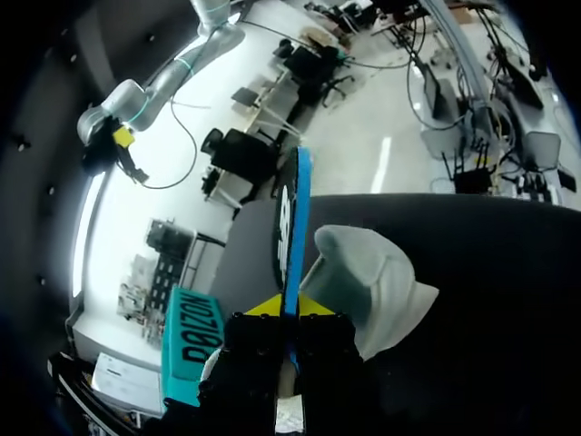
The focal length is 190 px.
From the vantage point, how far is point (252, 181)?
204.1 cm

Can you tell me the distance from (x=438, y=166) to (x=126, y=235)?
11.561 feet

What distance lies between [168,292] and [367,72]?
4.115 metres

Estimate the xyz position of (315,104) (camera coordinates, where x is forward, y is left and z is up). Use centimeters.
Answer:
(276.9, -40.7, 198.4)

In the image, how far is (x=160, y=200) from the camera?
7.605 ft

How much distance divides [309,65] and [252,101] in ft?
3.464

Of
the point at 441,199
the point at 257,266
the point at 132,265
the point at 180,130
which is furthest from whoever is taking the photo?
the point at 180,130

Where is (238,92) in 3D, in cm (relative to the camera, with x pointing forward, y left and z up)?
(245.3, 84.2, 208.1)

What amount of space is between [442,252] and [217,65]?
391.9 cm

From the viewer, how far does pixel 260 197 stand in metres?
2.762

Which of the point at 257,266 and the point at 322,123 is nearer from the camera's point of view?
the point at 257,266

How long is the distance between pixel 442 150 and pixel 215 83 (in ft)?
11.105

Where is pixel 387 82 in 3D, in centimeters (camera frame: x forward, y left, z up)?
(147.2, -104.4, 153.3)

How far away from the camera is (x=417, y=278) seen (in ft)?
0.504

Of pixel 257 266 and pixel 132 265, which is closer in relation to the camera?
pixel 257 266

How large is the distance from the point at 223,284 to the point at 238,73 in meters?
3.630

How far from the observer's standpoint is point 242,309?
413mm

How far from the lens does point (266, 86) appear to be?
2510 mm

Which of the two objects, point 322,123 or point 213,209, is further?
point 213,209

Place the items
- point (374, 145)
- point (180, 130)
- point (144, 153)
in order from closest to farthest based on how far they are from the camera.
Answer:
1. point (374, 145)
2. point (144, 153)
3. point (180, 130)

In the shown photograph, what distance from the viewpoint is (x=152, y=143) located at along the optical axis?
2134mm

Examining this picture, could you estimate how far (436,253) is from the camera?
0.479 ft

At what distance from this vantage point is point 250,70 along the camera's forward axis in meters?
2.689
